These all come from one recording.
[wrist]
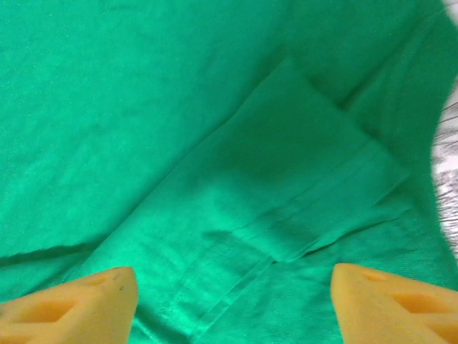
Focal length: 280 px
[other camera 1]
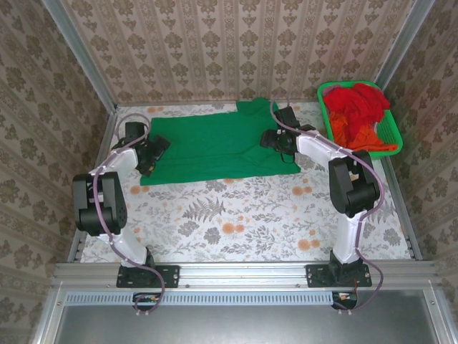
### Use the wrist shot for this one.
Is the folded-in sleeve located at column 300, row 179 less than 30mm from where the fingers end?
no

